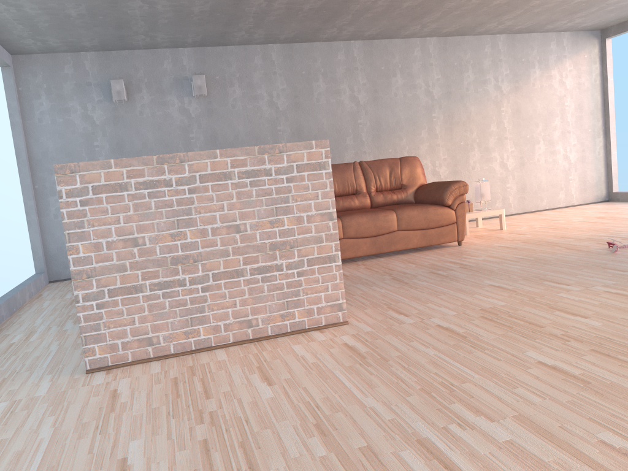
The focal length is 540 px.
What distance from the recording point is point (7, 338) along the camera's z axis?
145 inches

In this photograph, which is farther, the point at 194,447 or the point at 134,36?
the point at 134,36

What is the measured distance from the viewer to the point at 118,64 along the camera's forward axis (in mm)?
6062

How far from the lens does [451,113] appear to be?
7.25 metres

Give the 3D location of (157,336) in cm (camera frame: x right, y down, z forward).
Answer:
(-82, 53, 284)

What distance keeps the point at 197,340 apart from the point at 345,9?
3917 millimetres

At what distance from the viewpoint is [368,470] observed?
1.59 metres

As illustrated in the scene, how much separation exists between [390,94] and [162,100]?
285 cm

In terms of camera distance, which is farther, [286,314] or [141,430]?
[286,314]

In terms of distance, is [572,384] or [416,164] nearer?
[572,384]

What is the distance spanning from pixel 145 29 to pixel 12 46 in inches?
54.2

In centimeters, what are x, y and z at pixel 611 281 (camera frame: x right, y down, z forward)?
(188, 29, 343)

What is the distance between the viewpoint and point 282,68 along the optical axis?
658cm

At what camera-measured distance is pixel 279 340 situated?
2.97 meters

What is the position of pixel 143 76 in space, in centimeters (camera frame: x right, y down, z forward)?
(-192, -180, 615)

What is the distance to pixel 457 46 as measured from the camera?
7.20 meters

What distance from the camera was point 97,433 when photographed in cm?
204

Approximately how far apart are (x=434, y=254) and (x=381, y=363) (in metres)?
2.87

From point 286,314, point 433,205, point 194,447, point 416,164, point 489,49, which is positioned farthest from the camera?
point 489,49

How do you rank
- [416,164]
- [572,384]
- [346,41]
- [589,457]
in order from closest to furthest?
[589,457] → [572,384] → [416,164] → [346,41]

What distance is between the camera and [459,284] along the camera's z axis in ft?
12.5

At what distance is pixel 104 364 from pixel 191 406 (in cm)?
81

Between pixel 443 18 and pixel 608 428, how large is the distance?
217 inches
